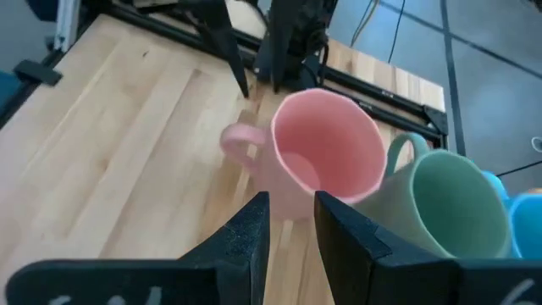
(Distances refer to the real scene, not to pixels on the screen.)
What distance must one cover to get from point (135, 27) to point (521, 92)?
3147 mm

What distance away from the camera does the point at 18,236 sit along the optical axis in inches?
13.25

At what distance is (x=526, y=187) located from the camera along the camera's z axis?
193.4 cm

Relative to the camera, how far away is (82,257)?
34.5 cm

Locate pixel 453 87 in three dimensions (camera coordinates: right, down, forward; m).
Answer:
(1.465, -0.535, 2.193)

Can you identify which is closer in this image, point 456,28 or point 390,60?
point 390,60

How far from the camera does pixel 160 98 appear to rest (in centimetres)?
46.6

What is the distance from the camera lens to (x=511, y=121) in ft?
7.251

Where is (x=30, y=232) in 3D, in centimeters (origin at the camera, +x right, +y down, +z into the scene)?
(-30.2, 9.8, 34.1)

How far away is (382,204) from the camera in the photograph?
225 mm

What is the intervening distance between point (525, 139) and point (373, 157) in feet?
9.049

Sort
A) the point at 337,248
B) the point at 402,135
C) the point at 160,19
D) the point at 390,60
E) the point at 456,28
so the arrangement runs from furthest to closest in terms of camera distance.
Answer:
the point at 456,28, the point at 390,60, the point at 160,19, the point at 402,135, the point at 337,248

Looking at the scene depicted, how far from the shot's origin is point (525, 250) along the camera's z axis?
235mm

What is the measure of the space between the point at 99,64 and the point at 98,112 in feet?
0.310

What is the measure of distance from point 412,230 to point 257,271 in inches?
6.14

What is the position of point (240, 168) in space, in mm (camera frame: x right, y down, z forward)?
(-51, 23, 454)

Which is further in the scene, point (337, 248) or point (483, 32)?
point (483, 32)

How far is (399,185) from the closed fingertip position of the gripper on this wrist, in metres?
0.132

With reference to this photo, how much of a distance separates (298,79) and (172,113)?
0.245 meters

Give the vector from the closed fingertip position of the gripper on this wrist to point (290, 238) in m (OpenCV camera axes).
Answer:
(0.020, 0.112, 0.318)

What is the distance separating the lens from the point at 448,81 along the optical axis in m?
2.209

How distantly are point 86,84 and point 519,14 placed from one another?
4.329m

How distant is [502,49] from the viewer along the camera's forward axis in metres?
2.656

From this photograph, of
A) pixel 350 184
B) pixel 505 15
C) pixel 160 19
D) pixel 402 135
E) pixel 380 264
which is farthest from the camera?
pixel 505 15

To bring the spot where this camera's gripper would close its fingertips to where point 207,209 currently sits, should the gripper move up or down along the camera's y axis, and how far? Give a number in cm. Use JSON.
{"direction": "down", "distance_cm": 6.4}

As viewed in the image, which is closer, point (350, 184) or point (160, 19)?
point (350, 184)

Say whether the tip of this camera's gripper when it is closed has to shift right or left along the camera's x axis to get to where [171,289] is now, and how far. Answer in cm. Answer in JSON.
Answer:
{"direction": "left", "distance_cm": 2.4}
